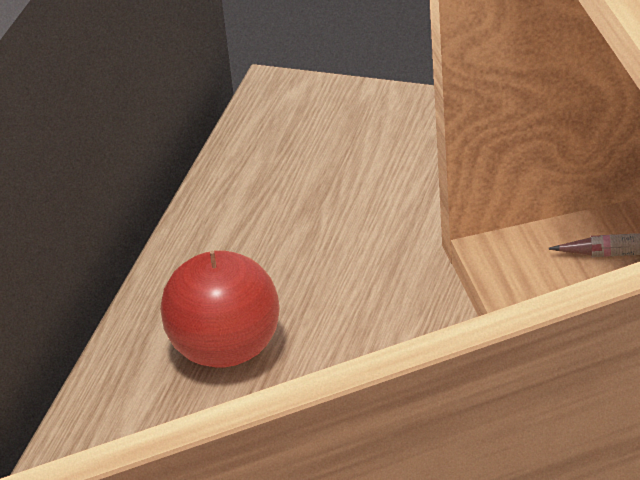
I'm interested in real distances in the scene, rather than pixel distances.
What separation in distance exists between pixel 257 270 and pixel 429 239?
0.13m

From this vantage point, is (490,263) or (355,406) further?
(490,263)

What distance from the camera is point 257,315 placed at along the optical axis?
3.612 ft

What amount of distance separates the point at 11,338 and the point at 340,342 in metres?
0.18

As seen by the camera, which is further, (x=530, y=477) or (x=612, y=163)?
(x=612, y=163)

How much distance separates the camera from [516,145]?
114.7cm

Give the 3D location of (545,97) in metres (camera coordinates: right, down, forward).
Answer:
(0.123, -0.078, 1.132)

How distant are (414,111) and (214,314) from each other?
0.27 meters

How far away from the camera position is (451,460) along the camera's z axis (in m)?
0.68

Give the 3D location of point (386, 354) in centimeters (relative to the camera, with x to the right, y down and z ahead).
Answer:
(2.1, 3.6, 65.7)

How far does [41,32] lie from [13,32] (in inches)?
1.33

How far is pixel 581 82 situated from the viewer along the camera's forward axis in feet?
3.71

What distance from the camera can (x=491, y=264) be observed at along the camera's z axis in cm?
115.6

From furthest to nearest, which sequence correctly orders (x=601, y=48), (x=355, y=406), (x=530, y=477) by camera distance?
(x=601, y=48) → (x=530, y=477) → (x=355, y=406)

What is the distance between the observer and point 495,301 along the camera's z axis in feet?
3.71

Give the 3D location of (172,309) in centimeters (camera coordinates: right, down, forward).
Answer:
(-7.9, 3.7, 110.5)

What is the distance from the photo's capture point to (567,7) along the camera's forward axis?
1099 millimetres

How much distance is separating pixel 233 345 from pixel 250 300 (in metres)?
0.03

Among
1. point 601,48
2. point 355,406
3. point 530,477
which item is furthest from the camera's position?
point 601,48

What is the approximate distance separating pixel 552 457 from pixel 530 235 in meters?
0.48

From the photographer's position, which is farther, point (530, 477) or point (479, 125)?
point (479, 125)

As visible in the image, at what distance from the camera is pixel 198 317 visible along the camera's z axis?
1095 millimetres

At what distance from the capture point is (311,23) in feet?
8.32
